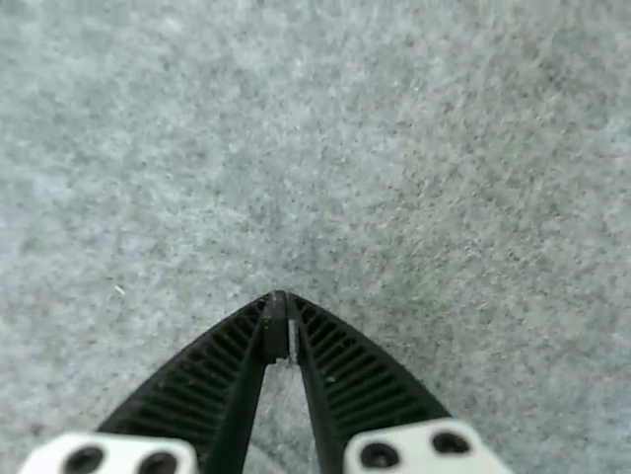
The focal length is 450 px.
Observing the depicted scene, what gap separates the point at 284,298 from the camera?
4.67 inches

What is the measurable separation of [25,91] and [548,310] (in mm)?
148

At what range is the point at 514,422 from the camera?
0.134 metres

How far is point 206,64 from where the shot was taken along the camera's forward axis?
0.357ft

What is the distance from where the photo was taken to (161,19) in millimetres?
106

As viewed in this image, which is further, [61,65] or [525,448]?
[525,448]

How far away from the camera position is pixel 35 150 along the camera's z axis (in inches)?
4.29

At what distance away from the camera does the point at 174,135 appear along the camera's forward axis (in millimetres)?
111

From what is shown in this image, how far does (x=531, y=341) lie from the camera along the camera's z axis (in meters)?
0.130

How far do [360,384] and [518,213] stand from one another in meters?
0.068

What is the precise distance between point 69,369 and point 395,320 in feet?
0.293

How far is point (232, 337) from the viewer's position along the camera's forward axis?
0.106 metres

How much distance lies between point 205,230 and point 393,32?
0.069 m

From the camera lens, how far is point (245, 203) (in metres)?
0.116

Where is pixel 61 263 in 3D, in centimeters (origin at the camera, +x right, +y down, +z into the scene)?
(-6.2, 0.8, 11.5)

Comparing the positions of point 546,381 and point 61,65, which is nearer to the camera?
point 61,65

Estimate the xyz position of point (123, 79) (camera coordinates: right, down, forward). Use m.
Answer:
(-0.043, -0.036, 0.108)

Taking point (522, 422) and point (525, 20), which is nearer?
point (525, 20)

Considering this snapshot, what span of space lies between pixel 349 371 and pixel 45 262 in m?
0.081

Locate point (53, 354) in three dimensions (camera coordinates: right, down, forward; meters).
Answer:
(-0.066, 0.032, 0.119)
